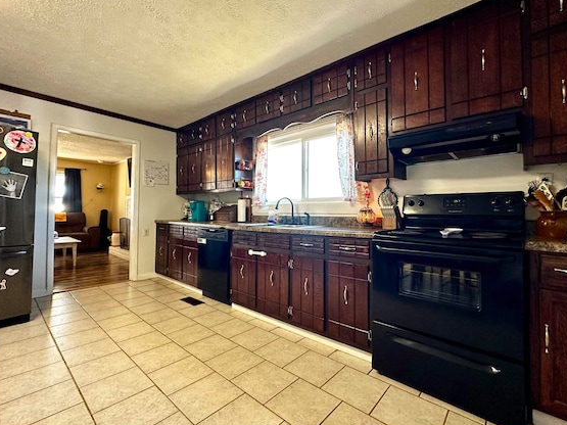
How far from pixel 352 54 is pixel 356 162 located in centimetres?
101

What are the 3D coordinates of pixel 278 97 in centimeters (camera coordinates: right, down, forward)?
(-5, -136, 318)

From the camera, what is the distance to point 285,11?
1971 mm

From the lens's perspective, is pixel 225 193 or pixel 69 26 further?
pixel 225 193

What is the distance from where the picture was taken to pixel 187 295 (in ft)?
12.1

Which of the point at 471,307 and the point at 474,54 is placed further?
the point at 474,54

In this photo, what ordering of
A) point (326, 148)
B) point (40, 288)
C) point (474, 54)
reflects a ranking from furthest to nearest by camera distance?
point (40, 288)
point (326, 148)
point (474, 54)

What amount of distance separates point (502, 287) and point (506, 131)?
0.96 m

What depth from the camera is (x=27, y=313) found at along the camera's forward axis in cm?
291

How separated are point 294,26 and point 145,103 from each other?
2697 millimetres

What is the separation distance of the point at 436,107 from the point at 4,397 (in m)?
3.40

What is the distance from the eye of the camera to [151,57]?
8.87 feet

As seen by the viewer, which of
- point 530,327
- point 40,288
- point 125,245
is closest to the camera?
point 530,327

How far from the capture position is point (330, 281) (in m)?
2.24

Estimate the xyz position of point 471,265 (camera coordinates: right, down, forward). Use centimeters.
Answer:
(108, 30, 149)

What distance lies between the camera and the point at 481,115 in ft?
5.84

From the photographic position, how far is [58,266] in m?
5.70

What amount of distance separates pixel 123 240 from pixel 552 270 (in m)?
8.23

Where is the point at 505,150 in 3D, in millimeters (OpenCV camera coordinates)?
(1612, -450, 1851)

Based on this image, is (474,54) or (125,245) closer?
(474,54)

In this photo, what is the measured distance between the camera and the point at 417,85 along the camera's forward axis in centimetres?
206

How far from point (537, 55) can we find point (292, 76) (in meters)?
2.08

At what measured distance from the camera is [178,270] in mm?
4168
